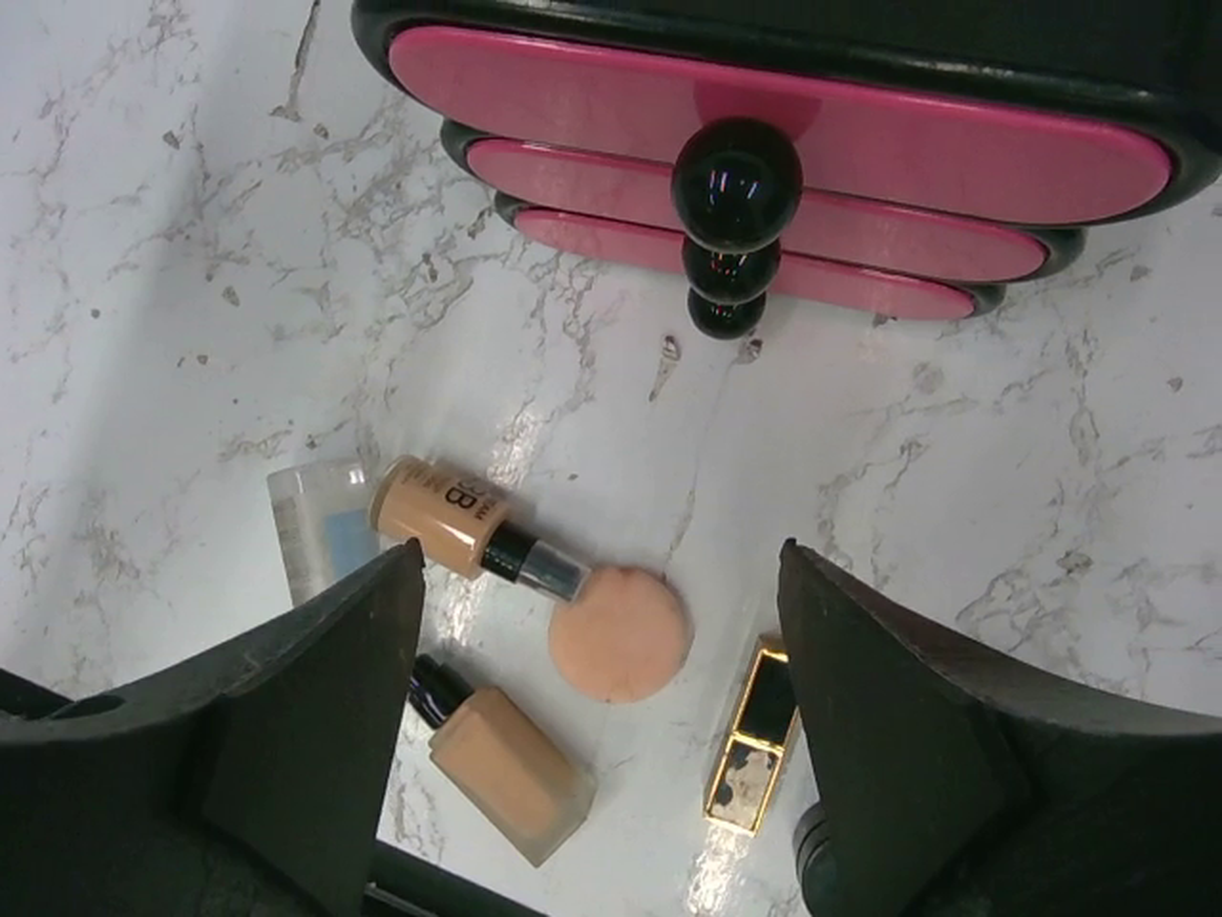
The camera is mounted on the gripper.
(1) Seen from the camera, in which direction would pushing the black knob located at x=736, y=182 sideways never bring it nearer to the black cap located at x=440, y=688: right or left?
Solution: right
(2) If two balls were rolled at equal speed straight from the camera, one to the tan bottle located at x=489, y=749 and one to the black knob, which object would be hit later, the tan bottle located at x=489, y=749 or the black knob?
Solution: the tan bottle
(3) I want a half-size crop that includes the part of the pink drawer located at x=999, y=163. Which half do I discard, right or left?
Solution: left
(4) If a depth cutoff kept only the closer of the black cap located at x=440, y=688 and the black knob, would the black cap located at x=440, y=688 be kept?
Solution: no
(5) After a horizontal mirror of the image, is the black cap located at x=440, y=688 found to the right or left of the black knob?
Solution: right
